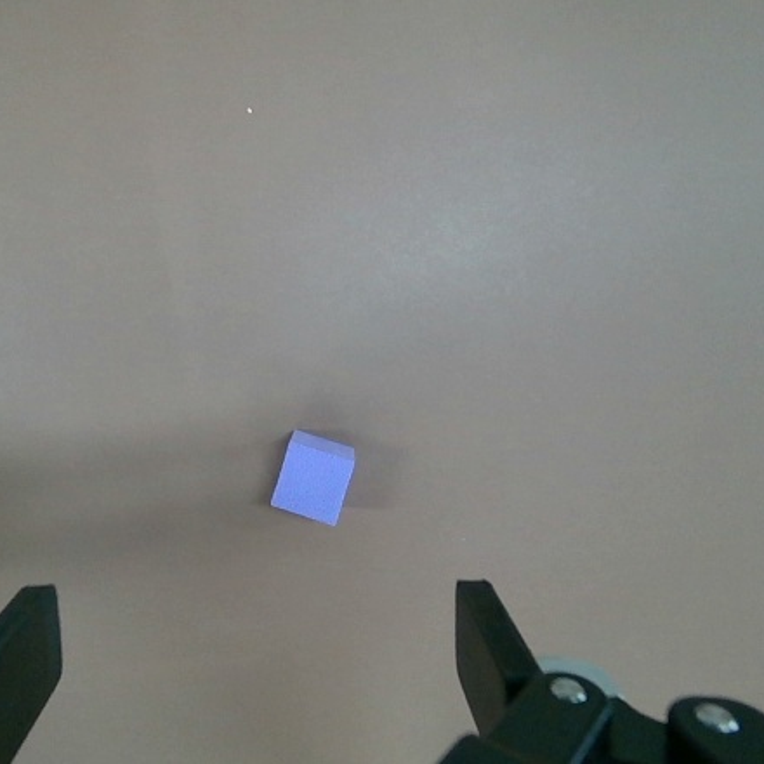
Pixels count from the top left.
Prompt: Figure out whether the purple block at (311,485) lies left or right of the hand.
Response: Right

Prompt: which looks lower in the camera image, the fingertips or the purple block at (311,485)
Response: The fingertips

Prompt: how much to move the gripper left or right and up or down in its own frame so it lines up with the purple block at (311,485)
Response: Right by 2 centimetres, down by 11 centimetres

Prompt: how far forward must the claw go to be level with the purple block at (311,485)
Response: About 41 centimetres

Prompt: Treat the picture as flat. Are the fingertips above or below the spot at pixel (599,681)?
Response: Above

